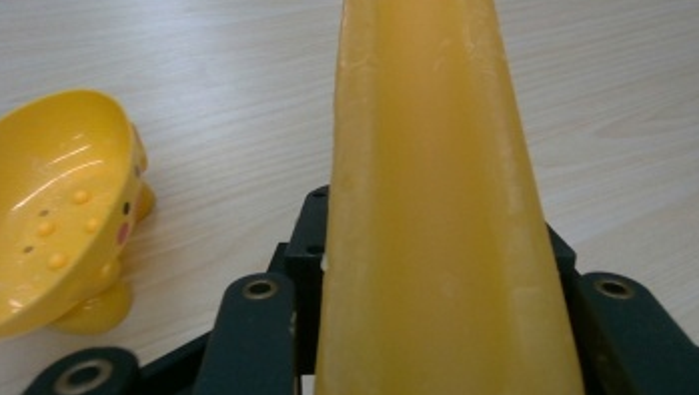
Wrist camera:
**I'd like the distance from the camera to the yellow dish at (45, 221). Round it.**
21 cm

**Estimate depth: point (19, 63). Round it.**
33 cm

**Does the camera see point (239, 17) from a shorter distance than point (547, 151)?**
no

**point (543, 167) vs point (287, 309), which is further away**
point (543, 167)

**Can you tell how far point (65, 319) is from the camera? Round it.**
19 cm

**Quick check: how far is point (65, 319) from the yellow dish at (45, 221)? Round it.**
5 cm

**How far into the scene is point (515, 209), counting from the camera? Round it.**
7 cm

**What is the Euclidean distance between point (287, 309) and point (547, 151)? Round it.**
27 cm

